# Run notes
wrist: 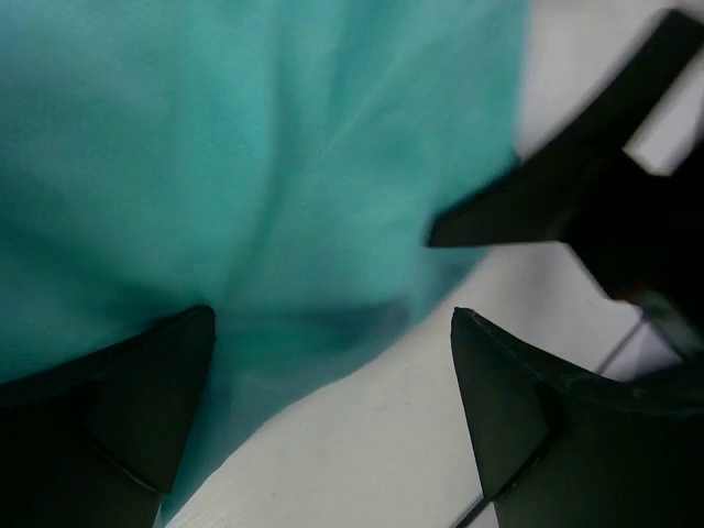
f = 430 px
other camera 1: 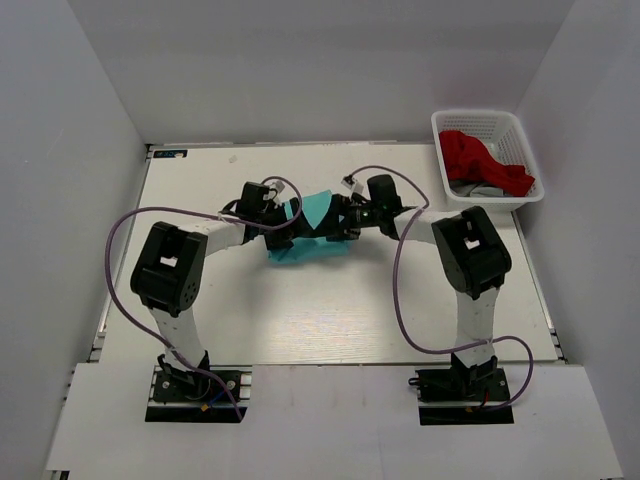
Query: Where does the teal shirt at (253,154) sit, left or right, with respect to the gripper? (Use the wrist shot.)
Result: left
